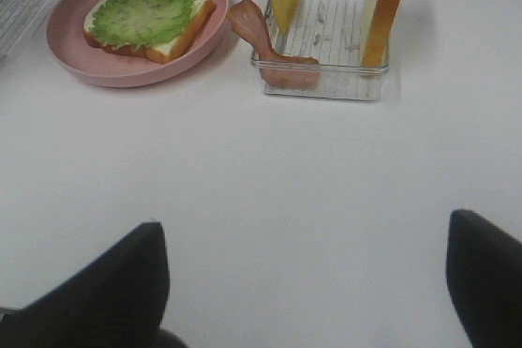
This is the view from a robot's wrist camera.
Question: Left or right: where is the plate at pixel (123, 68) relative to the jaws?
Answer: left

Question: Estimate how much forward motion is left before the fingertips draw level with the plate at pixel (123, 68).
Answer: ~39.8 cm

